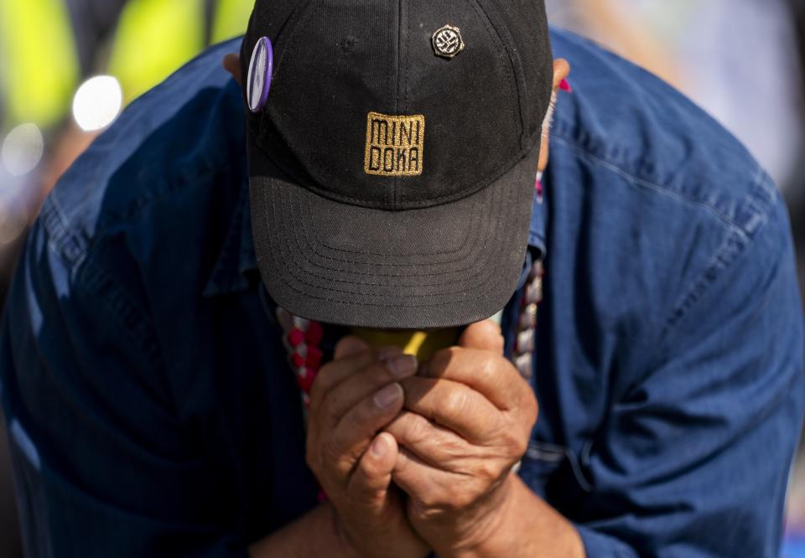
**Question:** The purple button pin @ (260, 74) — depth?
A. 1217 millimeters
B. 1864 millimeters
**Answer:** A

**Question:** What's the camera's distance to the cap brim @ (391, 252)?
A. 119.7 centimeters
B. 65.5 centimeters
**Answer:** A

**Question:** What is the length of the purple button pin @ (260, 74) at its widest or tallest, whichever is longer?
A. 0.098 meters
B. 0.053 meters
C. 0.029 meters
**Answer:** B

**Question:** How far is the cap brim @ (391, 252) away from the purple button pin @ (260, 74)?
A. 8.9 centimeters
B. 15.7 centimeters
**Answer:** B

